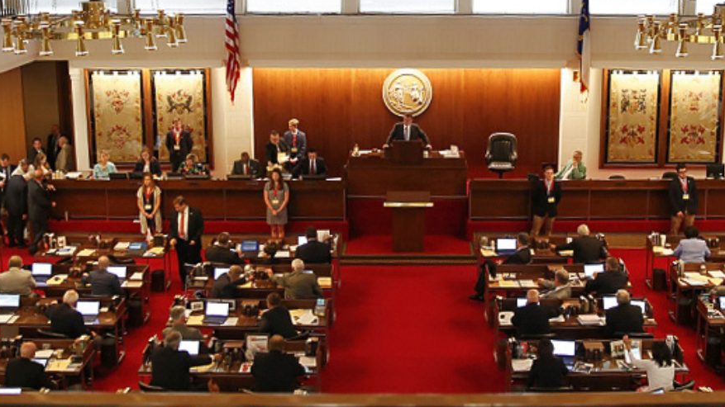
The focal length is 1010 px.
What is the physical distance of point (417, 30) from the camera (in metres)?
20.4

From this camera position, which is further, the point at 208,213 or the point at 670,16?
the point at 208,213

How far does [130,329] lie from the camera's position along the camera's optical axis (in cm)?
1400

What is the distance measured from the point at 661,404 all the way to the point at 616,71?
768 inches

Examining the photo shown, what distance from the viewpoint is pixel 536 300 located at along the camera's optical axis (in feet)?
40.4

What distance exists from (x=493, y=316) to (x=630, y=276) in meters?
3.87

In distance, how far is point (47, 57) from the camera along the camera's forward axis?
843 inches

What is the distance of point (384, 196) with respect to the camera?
1839cm

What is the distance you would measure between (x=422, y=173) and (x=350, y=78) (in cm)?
437

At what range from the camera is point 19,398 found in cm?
272

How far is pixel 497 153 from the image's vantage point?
19.0 meters

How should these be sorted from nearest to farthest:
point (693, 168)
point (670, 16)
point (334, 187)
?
point (670, 16)
point (334, 187)
point (693, 168)

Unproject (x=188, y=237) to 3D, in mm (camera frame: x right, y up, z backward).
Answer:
(-2679, -515, -15649)

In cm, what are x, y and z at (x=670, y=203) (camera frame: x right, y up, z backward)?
(549, 0, -1773)

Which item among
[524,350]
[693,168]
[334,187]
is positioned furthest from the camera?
[693,168]

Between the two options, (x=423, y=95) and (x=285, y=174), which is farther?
(x=423, y=95)

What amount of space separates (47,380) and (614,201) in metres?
10.8

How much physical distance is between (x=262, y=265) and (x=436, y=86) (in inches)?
346

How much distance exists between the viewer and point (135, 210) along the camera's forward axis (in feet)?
60.6

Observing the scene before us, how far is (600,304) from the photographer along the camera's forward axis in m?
12.3

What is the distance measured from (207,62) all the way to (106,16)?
28.0 feet

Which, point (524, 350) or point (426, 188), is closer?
point (524, 350)

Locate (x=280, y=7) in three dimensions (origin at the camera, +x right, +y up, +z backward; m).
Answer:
(-1.71, 4.11, -20.94)
